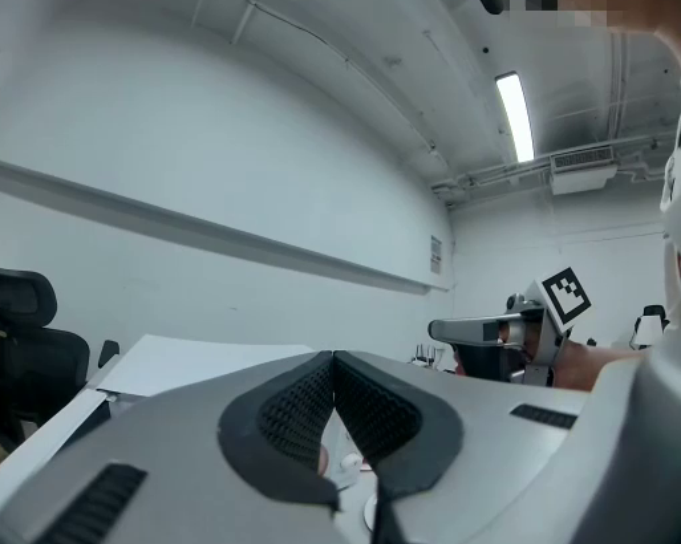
between pixel (276,313) and pixel (360,174) which is further from camera -> Pixel (360,174).
Distance of pixel (410,247) from the lens? -> Approx. 2.39 metres.
Determine whether pixel (211,244) is located at a distance greater than 0.5 metres from the camera. (yes/no) -> Yes.
From where the camera stands, is pixel (453,153) or pixel (425,80) closer? -> Pixel (425,80).
